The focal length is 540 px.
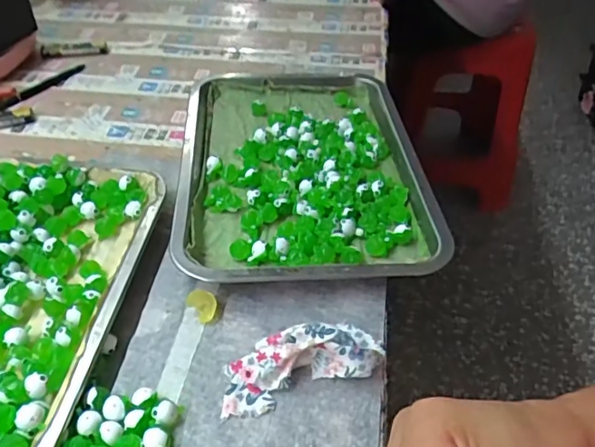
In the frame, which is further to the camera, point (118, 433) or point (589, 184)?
point (589, 184)

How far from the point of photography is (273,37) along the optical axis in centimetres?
66.1

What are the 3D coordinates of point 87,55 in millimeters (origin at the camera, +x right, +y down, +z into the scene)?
(-252, -201, 645)

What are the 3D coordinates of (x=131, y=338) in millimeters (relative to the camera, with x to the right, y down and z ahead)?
(-113, 79, 369)

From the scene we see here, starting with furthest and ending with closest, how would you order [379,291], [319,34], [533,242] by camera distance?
[533,242]
[319,34]
[379,291]

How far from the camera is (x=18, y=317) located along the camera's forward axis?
37.1 cm

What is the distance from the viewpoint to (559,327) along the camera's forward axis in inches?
46.07

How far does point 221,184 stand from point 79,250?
128 millimetres

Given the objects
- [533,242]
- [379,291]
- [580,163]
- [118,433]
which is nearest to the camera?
[118,433]

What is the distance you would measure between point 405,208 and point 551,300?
2.997 ft

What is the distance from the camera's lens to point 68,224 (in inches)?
17.41

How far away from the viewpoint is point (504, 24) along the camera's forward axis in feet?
3.207

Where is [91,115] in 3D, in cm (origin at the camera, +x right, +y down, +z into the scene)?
(-21.7, -11.3, 56.6)

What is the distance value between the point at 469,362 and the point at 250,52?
77.7 cm

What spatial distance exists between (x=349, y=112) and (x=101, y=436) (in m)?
0.372

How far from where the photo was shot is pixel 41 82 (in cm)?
61.6

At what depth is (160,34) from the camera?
2.257ft

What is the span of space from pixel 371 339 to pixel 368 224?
102mm

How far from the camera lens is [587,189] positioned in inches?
53.81

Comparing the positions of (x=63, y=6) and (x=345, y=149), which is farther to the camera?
(x=63, y=6)

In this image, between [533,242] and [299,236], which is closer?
[299,236]

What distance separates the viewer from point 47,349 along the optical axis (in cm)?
34.9

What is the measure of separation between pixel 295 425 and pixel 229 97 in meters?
0.357
